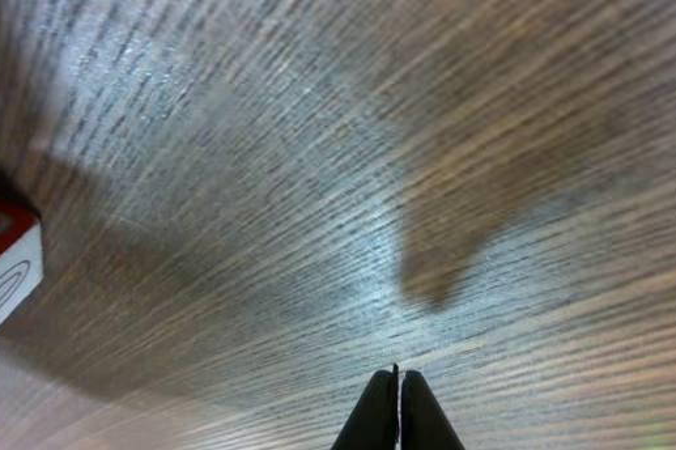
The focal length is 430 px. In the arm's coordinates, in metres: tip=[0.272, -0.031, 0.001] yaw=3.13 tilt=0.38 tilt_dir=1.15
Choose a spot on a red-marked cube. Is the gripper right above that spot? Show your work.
Red-marked cube: pixel (4, 267)
Going straight down, the gripper lands at: (407, 337)
Error right in the picture ≈ -0.089 m
Error up in the picture ≈ 0.020 m
Picture right, in the arm's axes = (cos(yaw), sin(yaw)) = (cos(3.13), sin(3.13)) = (-1.000, 0.012)
Picture up, in the arm's axes = (-sin(yaw), cos(yaw)) = (-0.012, -1.000)
Move = error right × picture right + error up × picture up = -0.089 × (-1.000, 0.012) + 0.020 × (-0.012, -1.000) = (0.089, -0.021) m
New position = tip + move = (0.272, -0.031) + (0.089, -0.021) = (0.361, -0.052) m
Length of the move = √(0.089² + (-0.021)²) = 0.091 m
Lined up (within 0.02 m)? 0.091 ≥ 0.02, so no
